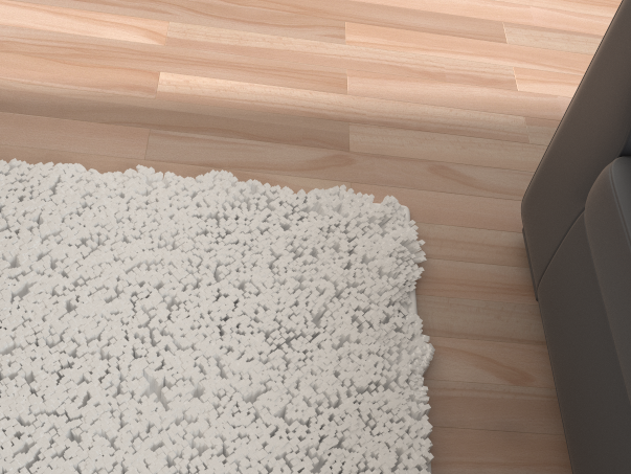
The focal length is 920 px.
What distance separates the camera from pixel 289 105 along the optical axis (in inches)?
78.4

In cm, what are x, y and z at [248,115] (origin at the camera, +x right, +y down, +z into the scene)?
(-14, -26, 195)

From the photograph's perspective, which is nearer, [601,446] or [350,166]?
[601,446]

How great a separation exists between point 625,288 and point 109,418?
79 cm

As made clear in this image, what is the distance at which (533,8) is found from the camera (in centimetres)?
236

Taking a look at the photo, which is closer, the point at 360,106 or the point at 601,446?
the point at 601,446

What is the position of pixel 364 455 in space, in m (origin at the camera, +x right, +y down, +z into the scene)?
(0.08, 0.34, 1.51)

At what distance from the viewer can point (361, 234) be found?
1.77 meters

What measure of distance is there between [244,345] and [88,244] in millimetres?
333

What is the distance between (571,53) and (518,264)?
72 centimetres

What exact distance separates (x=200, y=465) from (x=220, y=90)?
32.9 inches

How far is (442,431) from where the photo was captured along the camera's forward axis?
1593 millimetres

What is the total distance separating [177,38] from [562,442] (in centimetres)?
117

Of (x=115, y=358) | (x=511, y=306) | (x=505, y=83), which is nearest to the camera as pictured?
(x=115, y=358)

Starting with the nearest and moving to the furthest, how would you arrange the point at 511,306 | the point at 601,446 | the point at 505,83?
1. the point at 601,446
2. the point at 511,306
3. the point at 505,83

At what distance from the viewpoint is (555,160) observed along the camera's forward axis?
5.40 ft

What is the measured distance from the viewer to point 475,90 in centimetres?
212

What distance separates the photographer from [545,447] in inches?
63.3

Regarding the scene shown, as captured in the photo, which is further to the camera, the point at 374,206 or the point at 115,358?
the point at 374,206

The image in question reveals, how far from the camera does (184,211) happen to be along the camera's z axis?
1.73 m

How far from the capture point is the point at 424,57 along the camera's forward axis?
2166 millimetres

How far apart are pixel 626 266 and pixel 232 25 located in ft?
3.81

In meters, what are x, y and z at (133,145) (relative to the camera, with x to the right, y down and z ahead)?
(-0.36, -0.18, 1.85)
